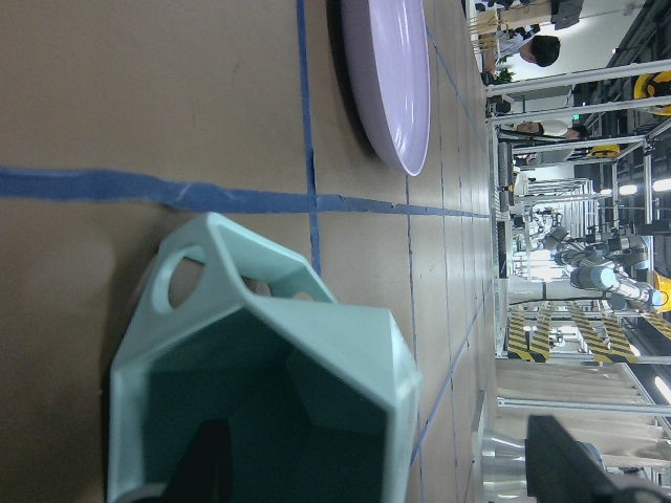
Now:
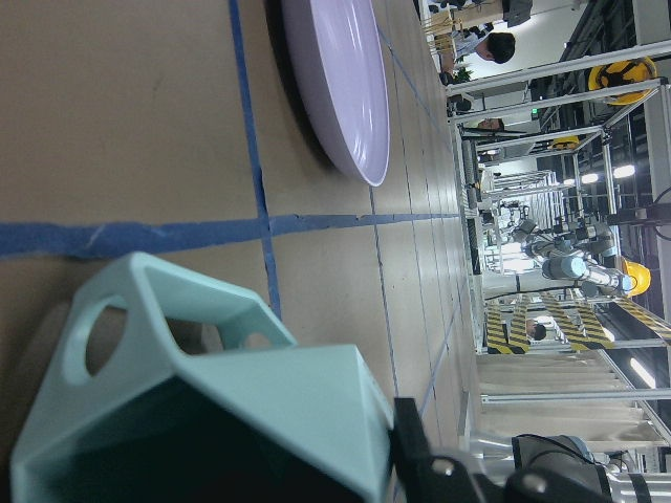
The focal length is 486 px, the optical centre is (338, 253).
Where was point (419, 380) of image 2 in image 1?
[438, 371]
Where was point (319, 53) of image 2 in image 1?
[372, 48]
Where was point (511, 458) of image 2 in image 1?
[522, 457]
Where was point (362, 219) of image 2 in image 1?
[396, 207]
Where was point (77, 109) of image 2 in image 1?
[176, 84]
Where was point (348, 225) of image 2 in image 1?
[384, 212]
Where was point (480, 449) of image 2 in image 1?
[492, 447]
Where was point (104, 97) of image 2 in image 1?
[196, 76]
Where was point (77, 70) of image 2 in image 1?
[178, 52]
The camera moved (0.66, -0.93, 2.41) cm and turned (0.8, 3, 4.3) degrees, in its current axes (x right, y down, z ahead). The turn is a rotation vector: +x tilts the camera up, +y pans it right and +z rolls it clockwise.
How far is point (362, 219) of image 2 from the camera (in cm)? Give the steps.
Same point in image 1: (396, 207)
Lens distortion: small
Corrected for the turn = (396, 207) rotated by (-0.8, -3, -4.3) degrees = (367, 211)
Disparity in y = 211 - 219 = -8 px, too small to triangulate
Depth by eye ≈ 42.4 cm
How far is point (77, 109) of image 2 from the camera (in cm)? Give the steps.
Same point in image 1: (176, 84)
Lens distortion: small
Corrected for the turn = (176, 84) rotated by (-0.8, -3, -4.3) degrees = (136, 102)
Disparity in x = 136 - 77 = 59 px
Pixels from centre = 136 - 338 = -202 px
Depth = (focal length · move right - pixels from centre · move ahead) / disparity = (486 · 0.66 - (-202) · 2.41) / 59 = (320.76 - (-486.82)) / 59 = 807.58 / 59 = 13.7 cm
